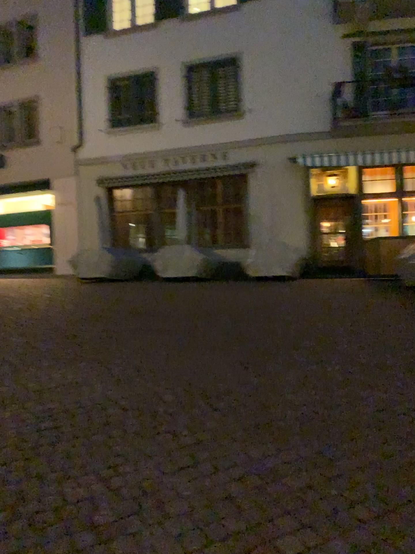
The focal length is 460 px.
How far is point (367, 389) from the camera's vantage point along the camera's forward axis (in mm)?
3404

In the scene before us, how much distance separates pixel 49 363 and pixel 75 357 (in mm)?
274

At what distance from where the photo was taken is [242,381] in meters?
3.70

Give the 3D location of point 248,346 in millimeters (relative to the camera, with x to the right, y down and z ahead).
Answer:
(431, 773, 4727)

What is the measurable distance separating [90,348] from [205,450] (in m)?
2.61

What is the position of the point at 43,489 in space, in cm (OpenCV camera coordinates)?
(-79, 106, 223)

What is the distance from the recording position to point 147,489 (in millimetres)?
2199

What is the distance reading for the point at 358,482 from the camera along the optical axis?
2189 mm

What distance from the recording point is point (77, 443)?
268 centimetres

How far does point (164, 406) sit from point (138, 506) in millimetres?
1146

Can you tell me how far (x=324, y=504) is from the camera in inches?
80.2

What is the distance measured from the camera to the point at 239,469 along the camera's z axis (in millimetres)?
2350

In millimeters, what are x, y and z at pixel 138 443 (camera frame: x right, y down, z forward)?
(-395, 997, 2660)

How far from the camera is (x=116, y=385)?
369cm

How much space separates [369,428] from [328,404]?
1.35 feet

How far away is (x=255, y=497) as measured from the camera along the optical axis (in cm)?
210

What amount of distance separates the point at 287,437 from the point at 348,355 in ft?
6.07
